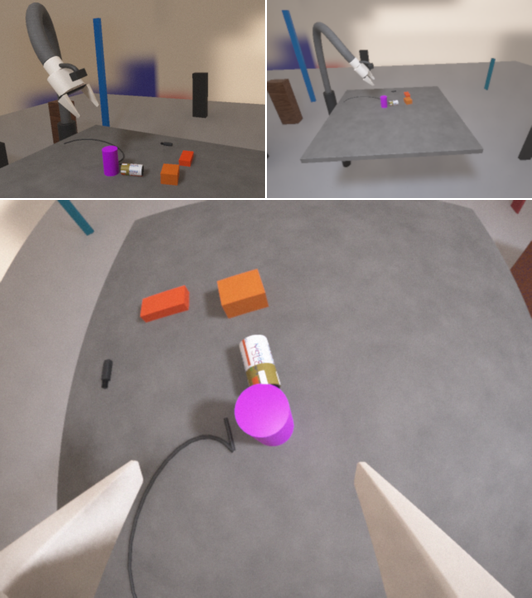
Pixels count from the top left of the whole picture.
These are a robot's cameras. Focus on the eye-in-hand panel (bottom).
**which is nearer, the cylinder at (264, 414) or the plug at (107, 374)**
the cylinder

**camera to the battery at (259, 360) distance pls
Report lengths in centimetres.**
approximately 28 cm

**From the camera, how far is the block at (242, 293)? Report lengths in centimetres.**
approximately 31 cm

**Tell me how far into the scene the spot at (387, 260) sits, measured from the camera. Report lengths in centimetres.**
approximately 33 cm

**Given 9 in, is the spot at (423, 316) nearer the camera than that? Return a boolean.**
false

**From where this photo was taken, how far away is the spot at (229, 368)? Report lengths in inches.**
approximately 12 in

